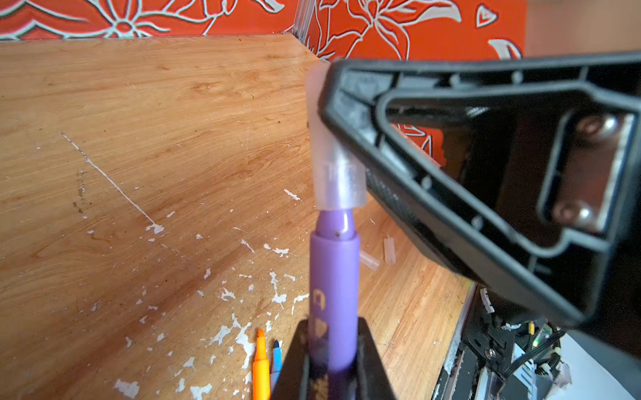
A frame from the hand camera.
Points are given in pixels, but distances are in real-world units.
distance between the spot at pixel <527, 349> and the spot at pixel <195, 172>	54.8 cm.
the spot at pixel <239, 259> camera range	29.6 cm.
the spot at pixel <135, 269> depth	25.5 cm.
camera range to the spot at pixel <196, 175>	33.8 cm.
Euclidean the spot at pixel <135, 269>–the spot at pixel <196, 175>	13.0 cm.
Euclidean distance the spot at pixel <552, 204> to the spot at pixel <75, 114>	48.1 cm.
depth of the spot at pixel <195, 172>	34.1 cm.
more remote of the spot at pixel <552, 204> and the spot at pixel <527, 349>	The spot at pixel <527, 349>.
